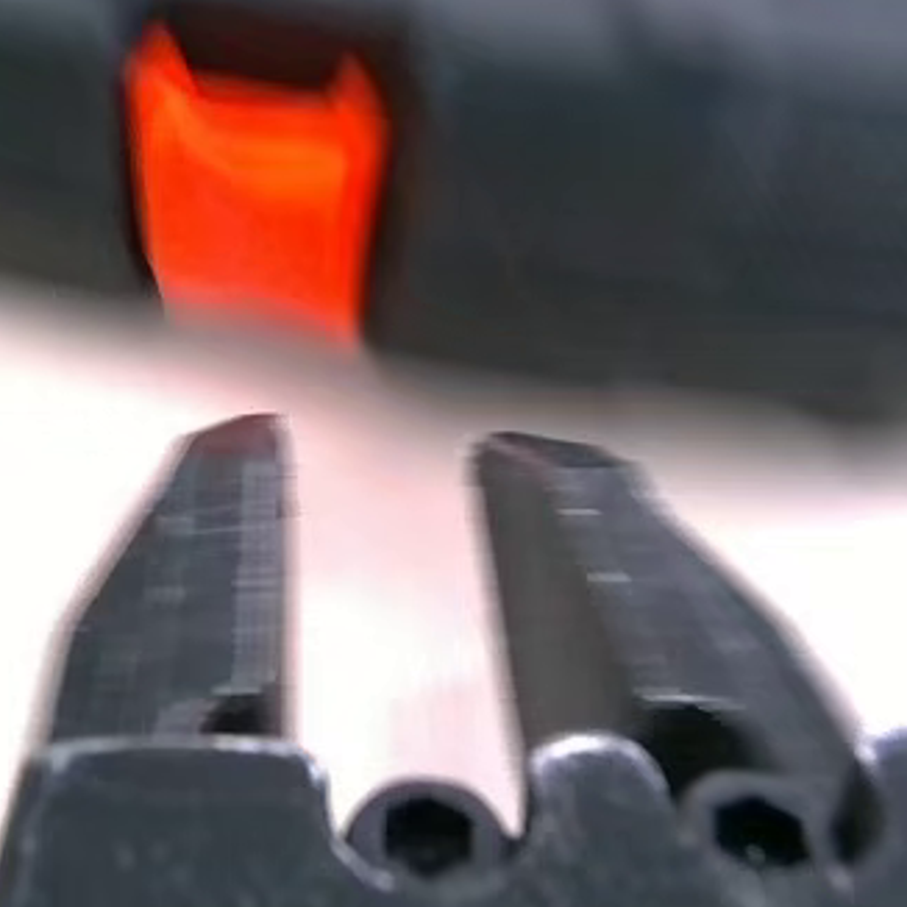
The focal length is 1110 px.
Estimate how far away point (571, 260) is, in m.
0.14
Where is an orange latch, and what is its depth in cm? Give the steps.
Pixel: (254, 173)
Edges: (135, 165), (376, 205)
Apparent size = sqrt((376 - 135)^2 + (205 - 165)^2) = 244 px
Actual size: about 3.1 cm
Depth = focal length * actual size / apparent size = 1110 * 3.1 / 244 = 14.1 cm
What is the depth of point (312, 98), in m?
0.13
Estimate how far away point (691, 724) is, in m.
0.07
